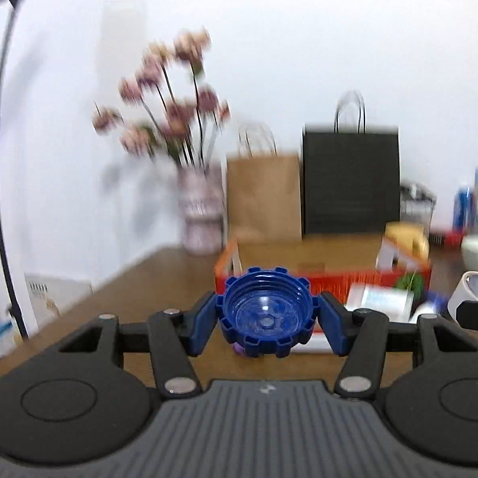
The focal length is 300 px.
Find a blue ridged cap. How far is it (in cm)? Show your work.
Position in the image: (268, 312)
Endpoints: (220, 312), (315, 312)
Apparent size = 315 − 220 = 95 px
Actual size ≈ 4.4 cm
Depth = focal length × actual size / apparent size = 300 × 4.4 / 95 = 13.9 cm
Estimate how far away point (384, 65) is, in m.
0.771
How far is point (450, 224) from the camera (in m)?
0.845
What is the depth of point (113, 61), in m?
0.819
